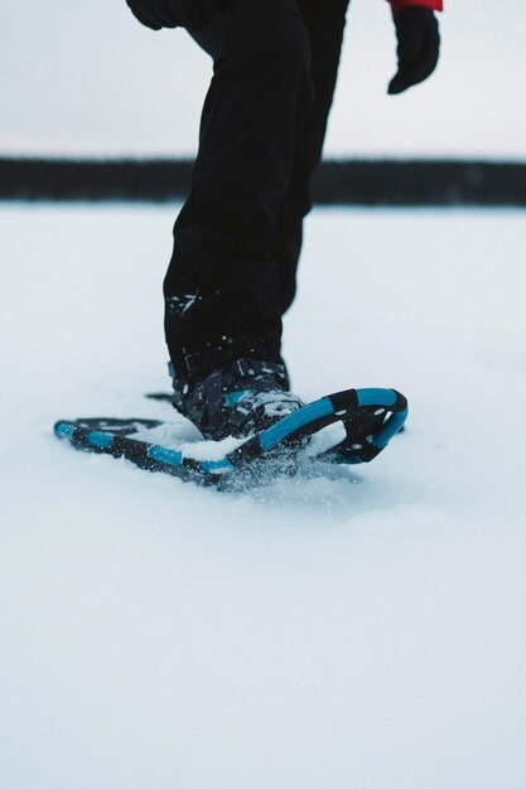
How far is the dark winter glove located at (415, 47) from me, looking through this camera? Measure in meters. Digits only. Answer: 2.16
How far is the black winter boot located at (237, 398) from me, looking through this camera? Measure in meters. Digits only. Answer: 1.91
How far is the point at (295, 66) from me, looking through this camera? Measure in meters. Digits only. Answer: 1.95
